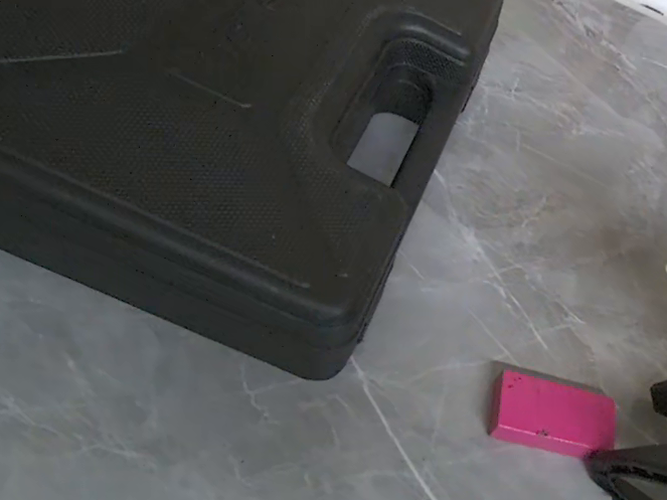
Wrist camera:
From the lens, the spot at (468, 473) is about 11.8 inches away.
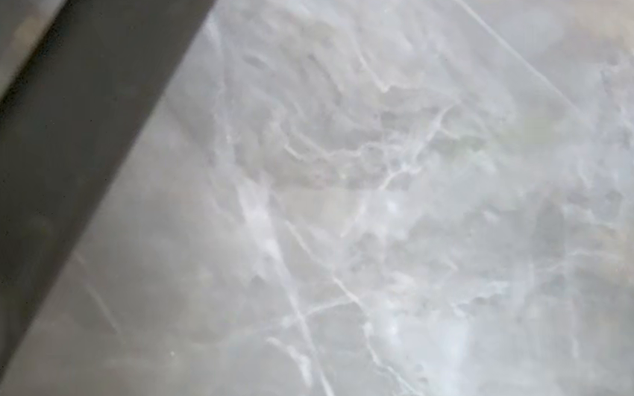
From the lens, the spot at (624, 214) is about 7.1 inches away.
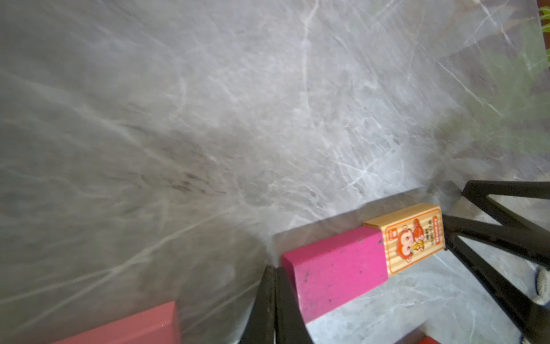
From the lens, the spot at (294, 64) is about 4.5 inches away.
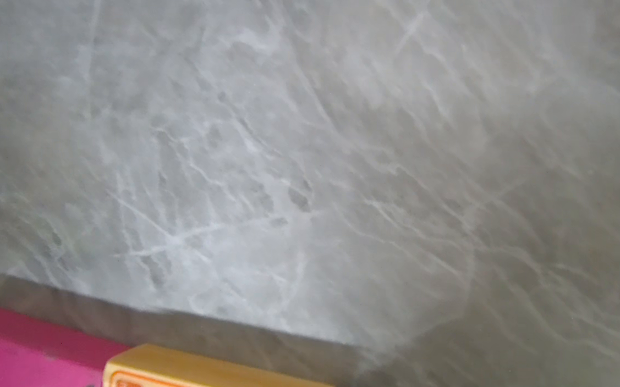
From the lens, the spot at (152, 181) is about 4.8 inches away.
